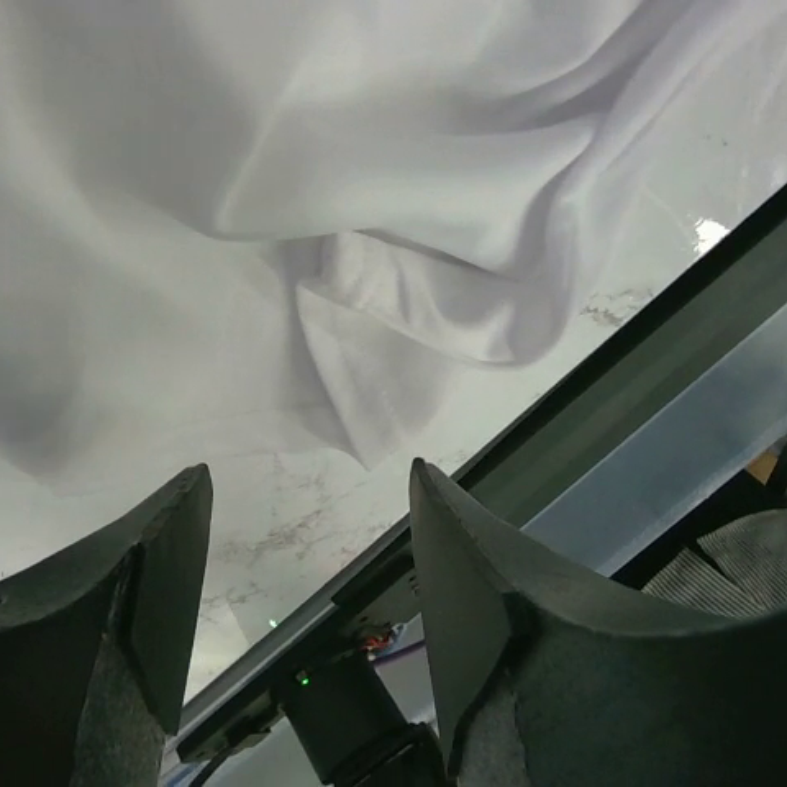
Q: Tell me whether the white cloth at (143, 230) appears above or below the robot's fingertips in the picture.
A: above
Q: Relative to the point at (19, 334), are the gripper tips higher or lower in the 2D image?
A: lower
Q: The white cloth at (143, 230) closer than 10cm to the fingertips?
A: yes
